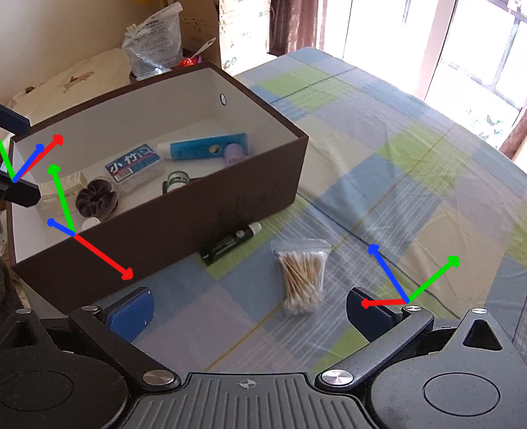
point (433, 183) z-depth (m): 0.467
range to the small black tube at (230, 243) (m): 0.368
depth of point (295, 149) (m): 0.338
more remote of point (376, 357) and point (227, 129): point (227, 129)
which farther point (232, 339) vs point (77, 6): point (77, 6)
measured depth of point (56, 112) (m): 1.060
